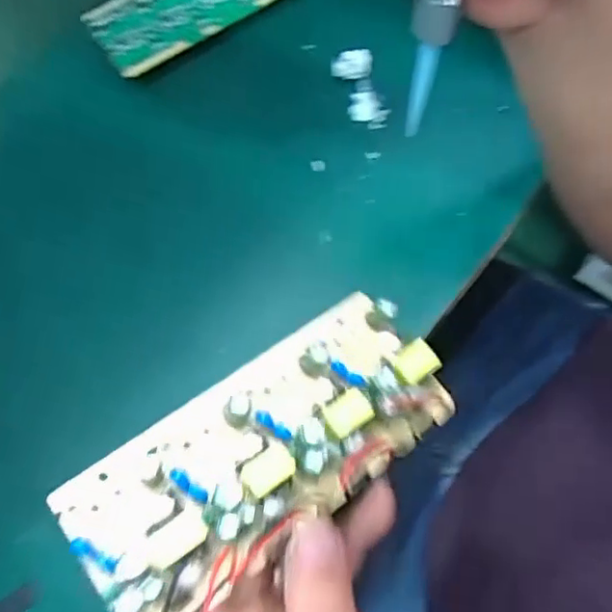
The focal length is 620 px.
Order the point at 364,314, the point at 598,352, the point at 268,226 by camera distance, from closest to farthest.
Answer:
the point at 364,314 → the point at 598,352 → the point at 268,226

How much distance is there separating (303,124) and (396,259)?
0.113m

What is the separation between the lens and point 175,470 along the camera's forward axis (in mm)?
209

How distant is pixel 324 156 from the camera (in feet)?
1.332

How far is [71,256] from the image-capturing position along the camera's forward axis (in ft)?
1.314

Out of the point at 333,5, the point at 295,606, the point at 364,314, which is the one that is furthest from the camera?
the point at 333,5

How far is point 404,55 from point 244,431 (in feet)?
1.013

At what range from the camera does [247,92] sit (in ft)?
1.374

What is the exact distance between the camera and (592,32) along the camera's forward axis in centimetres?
28.7

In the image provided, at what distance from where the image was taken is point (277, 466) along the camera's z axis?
8.14 inches

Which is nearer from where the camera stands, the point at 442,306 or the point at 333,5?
the point at 442,306

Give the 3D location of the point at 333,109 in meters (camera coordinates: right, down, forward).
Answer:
(0.019, -0.135, 0.421)

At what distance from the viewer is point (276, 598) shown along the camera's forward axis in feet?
0.725

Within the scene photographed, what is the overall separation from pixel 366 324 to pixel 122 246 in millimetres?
212

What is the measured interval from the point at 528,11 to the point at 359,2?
0.213m

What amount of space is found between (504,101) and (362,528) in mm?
312

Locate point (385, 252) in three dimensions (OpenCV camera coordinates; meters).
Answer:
(0.051, -0.035, 0.393)

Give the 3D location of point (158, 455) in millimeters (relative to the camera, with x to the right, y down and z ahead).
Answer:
(-50, 51, 212)

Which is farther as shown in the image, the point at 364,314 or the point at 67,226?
the point at 67,226

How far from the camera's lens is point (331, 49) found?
430 millimetres

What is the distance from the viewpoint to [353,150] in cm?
40.7

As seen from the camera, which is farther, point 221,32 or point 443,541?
point 221,32

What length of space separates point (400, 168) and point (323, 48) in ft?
0.355
